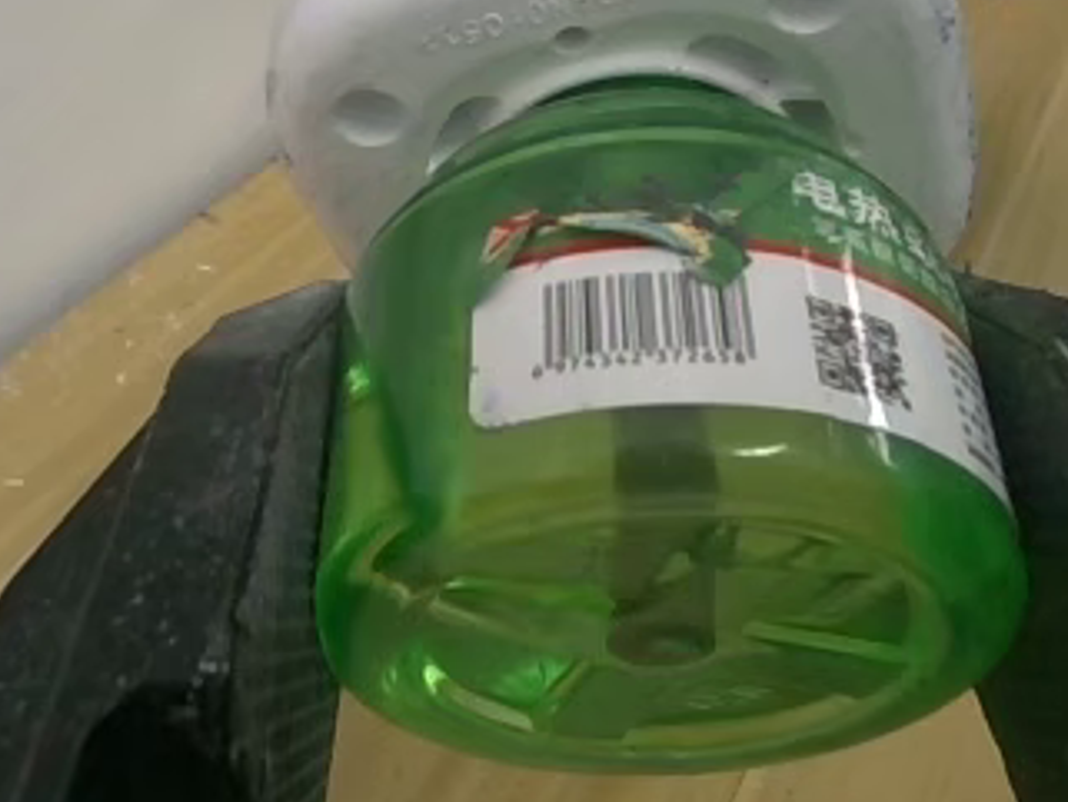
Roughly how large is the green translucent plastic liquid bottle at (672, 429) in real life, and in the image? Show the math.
Real span: about 4.5 cm
Edges: (672, 84), (672, 770)
Span in the image = 770 - 84 = 686 px
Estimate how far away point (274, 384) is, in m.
0.077
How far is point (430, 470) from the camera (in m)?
0.067
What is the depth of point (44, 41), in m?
0.285
